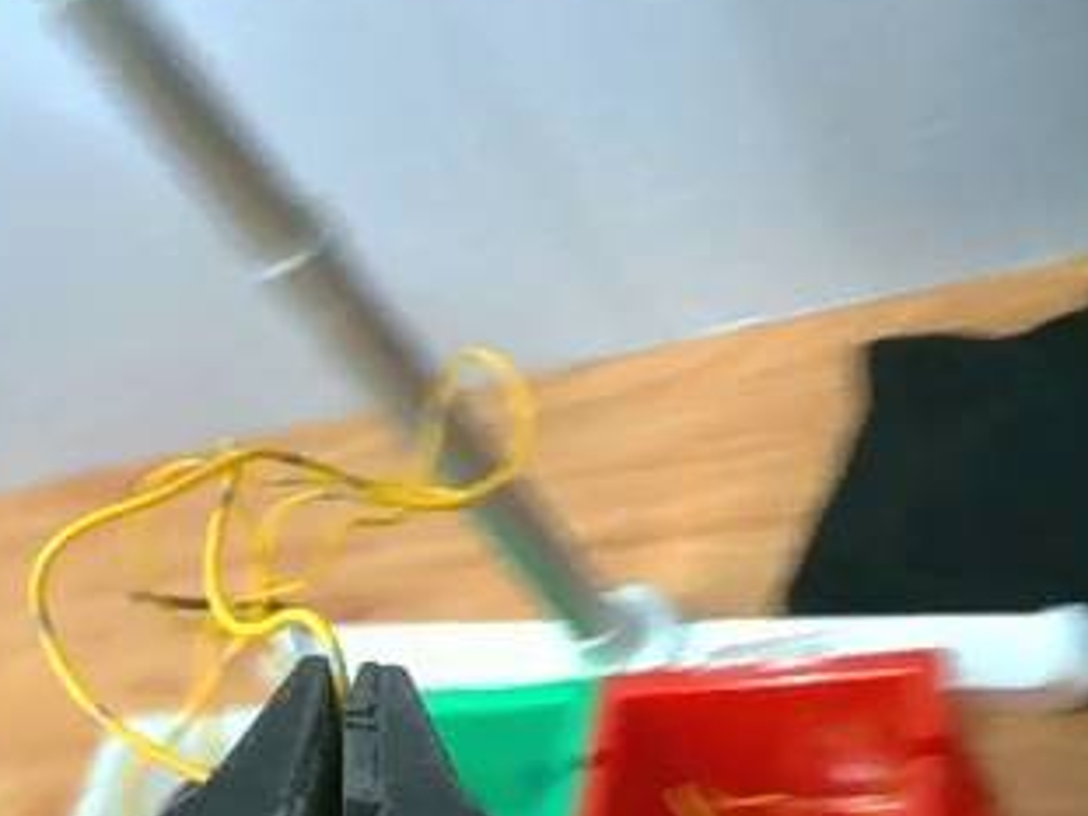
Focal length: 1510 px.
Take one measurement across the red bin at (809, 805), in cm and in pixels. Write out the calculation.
Physical size ≈ 12.7 cm
Edges: (582, 805), (988, 805)
Size in pixels = 988 - 582 = 406 px
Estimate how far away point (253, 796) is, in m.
0.104
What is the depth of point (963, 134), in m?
0.598
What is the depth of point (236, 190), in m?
0.434
